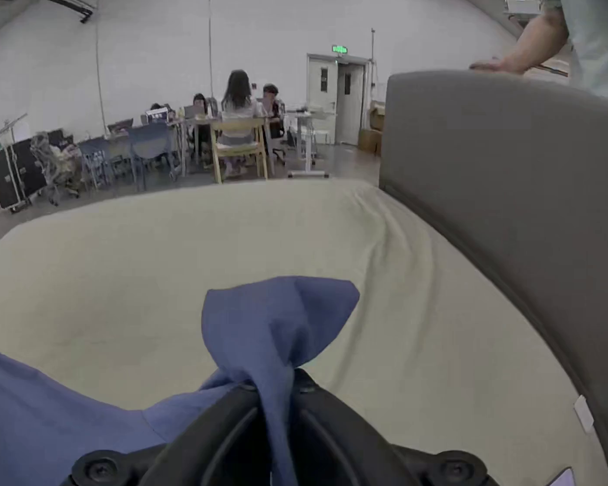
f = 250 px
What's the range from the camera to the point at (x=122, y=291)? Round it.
The point at (x=122, y=291) lies at roughly 0.4m from the camera.
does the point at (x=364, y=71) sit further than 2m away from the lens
Yep.
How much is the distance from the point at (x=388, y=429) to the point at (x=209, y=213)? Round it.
The estimated distance from the point at (x=209, y=213) to the point at (x=388, y=429) is 0.7m.
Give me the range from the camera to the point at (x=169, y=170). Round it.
From the lens, the point at (x=169, y=170) is about 3.5m away.
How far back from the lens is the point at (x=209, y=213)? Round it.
By my estimate, the point at (x=209, y=213) is 0.8m from the camera.
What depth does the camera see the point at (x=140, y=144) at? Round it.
The z-distance from the camera to the point at (x=140, y=144) is 2.2m.
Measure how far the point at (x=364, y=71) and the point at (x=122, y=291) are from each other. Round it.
The straight-line distance between the point at (x=364, y=71) and the point at (x=122, y=291) is 6.6m.
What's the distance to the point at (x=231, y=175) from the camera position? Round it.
The depth of the point at (x=231, y=175) is 2.9m.
